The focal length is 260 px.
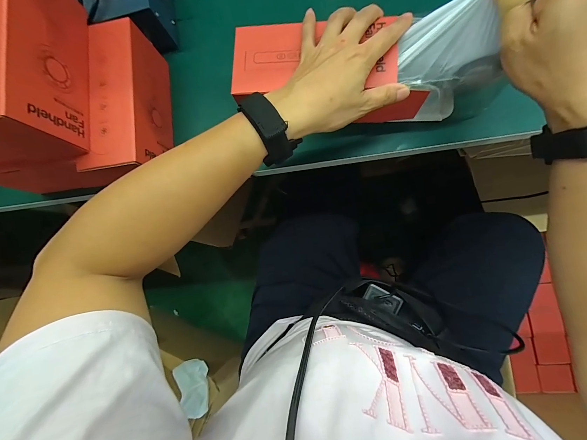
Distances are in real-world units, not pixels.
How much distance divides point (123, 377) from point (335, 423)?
0.431 feet

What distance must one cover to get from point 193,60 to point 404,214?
3.046 feet

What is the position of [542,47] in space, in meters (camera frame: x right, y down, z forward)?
(0.187, -0.129, 0.197)

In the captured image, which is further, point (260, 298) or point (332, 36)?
point (260, 298)

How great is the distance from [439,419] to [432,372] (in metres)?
0.04

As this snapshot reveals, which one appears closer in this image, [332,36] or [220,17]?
[332,36]

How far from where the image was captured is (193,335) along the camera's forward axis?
1.04 metres

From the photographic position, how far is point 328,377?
0.19m

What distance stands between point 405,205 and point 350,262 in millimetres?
666

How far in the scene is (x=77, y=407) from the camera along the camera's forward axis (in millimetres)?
135

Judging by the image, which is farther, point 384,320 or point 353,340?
point 384,320

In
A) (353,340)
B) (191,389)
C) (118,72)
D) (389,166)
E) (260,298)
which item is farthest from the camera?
(389,166)

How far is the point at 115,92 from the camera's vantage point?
0.31 m

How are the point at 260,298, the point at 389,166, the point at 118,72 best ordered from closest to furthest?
the point at 118,72, the point at 260,298, the point at 389,166

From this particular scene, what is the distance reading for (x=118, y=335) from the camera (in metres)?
0.17

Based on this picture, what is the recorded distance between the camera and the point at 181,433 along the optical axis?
167 millimetres

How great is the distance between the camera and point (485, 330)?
1.325ft

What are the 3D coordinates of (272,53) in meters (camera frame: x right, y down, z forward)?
(-0.023, -0.189, 0.298)

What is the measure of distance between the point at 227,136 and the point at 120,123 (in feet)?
0.56

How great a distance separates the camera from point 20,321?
0.18 m

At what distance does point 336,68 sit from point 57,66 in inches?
11.41

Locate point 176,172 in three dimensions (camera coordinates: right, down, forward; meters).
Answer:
(-0.096, -0.039, 0.217)

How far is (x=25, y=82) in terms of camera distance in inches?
9.50
